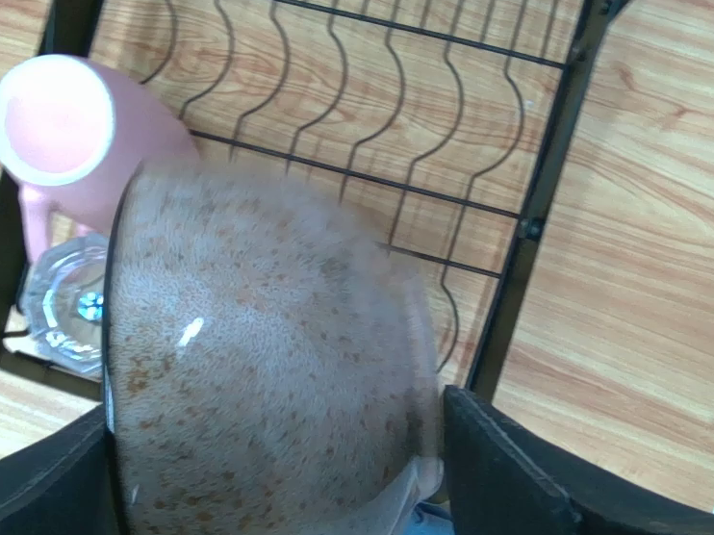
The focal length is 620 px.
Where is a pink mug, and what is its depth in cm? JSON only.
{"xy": [78, 124], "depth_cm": 27.1}
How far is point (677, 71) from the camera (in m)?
0.37
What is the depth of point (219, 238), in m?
0.12
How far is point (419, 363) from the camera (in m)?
0.13
